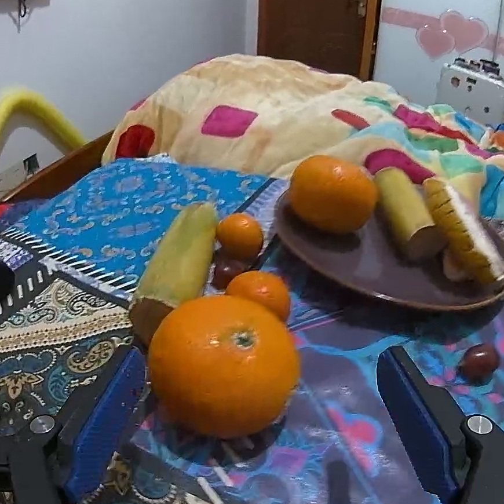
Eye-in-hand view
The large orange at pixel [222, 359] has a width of 5.7 centimetres.
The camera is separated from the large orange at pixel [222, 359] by 12.5 centimetres.
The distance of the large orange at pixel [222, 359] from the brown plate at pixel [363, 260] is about 15.4 centimetres.
